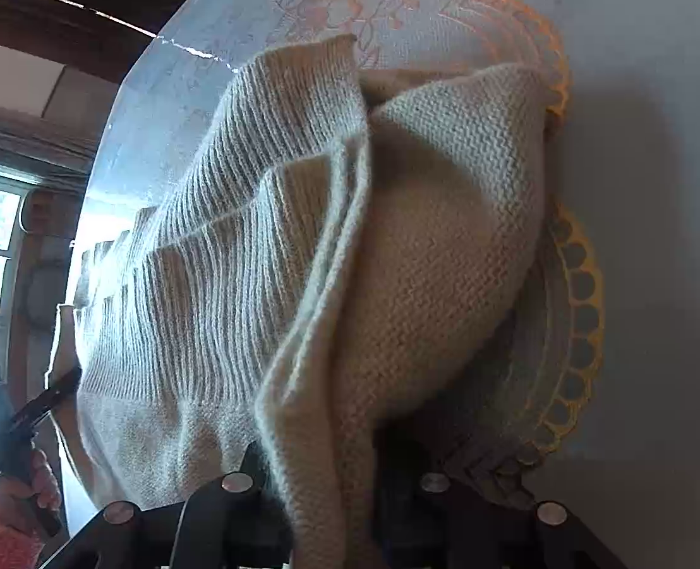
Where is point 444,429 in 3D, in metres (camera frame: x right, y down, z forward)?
(0.030, 0.045, 0.115)

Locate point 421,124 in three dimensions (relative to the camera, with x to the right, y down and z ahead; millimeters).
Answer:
(20, -45, 103)

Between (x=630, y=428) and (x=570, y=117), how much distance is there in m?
0.102

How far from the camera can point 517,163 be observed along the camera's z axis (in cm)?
9.0

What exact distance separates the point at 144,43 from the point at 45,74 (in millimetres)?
928

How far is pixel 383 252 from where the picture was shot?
3.86 inches

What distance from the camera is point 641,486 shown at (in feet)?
0.249

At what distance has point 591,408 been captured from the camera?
3.65 inches

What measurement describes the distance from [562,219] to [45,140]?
2.764 meters

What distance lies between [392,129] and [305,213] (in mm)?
37

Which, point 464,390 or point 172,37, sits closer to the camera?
point 464,390

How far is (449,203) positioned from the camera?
0.096 meters

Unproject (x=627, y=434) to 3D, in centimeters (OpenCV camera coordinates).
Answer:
(7.9, 4.0, 8.3)

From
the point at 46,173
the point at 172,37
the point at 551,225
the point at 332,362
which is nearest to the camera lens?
the point at 332,362

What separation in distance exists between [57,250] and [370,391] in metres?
2.661

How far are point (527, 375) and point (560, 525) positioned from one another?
0.168 ft

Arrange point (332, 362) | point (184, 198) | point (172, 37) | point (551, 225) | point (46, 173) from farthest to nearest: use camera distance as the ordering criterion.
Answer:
1. point (46, 173)
2. point (172, 37)
3. point (184, 198)
4. point (551, 225)
5. point (332, 362)

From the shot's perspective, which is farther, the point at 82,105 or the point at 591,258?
the point at 82,105

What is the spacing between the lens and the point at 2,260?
5.757ft

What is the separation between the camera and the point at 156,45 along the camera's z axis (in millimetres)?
569

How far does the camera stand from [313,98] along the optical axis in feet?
0.413

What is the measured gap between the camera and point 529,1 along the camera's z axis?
125mm

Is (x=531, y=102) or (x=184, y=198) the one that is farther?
(x=184, y=198)
